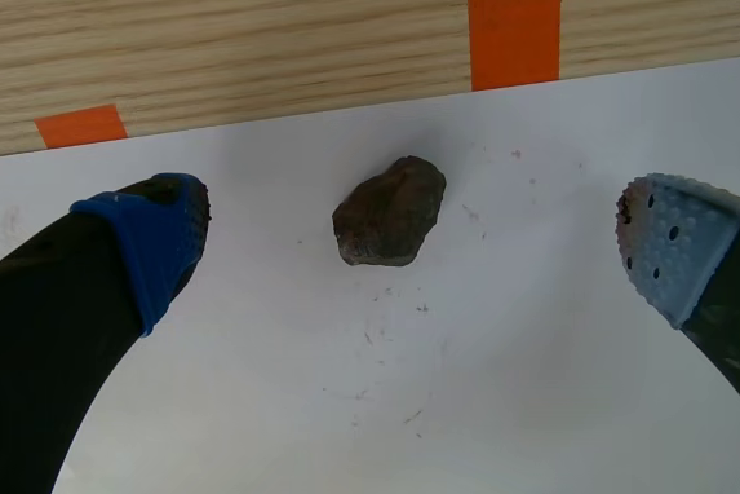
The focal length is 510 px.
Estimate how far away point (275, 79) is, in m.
0.116
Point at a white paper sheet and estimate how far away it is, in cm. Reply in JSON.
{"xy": [493, 392], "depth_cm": 15.5}
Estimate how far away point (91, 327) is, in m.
0.077
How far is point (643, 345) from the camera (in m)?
0.148
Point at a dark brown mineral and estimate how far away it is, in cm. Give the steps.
Location: (390, 212)
Endpoints: (346, 262), (438, 170)
Size in pixels = sqrt((438 - 346)^2 + (262 - 170)^2) = 130 px
Real size: about 3.0 cm
Distance from the camera = focal length * real size / size in pixels = 510 * 3.0 / 130 = 11.8 cm
